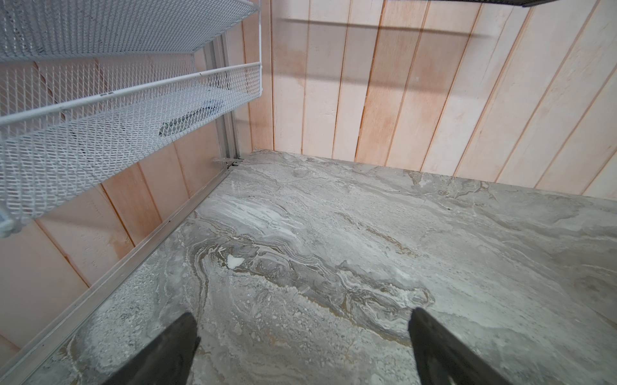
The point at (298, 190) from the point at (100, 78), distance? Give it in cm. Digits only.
28.7

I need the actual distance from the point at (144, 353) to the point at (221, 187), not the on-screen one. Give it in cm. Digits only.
33.2

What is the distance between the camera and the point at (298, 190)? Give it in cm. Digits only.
38.5

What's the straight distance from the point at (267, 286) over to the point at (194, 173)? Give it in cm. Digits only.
29.9

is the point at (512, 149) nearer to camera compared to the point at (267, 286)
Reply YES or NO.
NO

